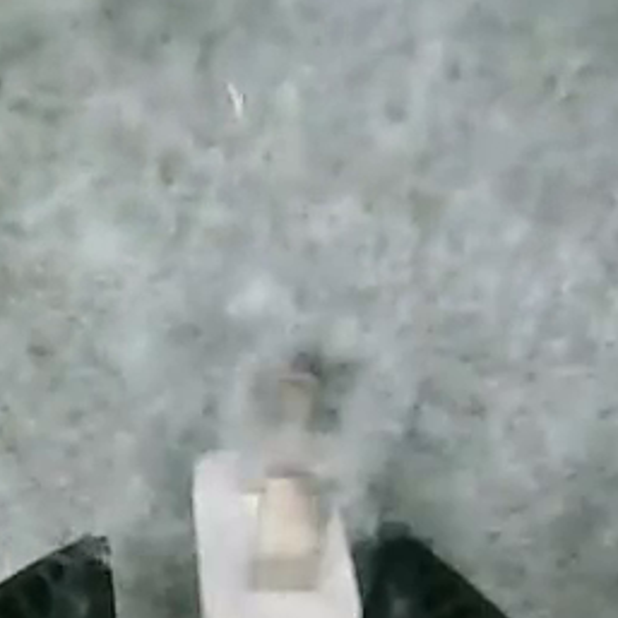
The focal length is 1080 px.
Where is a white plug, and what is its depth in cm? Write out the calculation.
Pixel: (280, 599)
Edges: (204, 615), (360, 608)
Apparent span = √((360 - 204)² + (615 - 608)²) = 156 px
True span ≈ 1.6 cm
Depth = focal length × true span / apparent span = 1080 × 1.6 / 156 = 11.1 cm
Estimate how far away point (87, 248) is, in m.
0.10
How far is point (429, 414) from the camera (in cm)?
11.0
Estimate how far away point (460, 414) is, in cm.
10.9
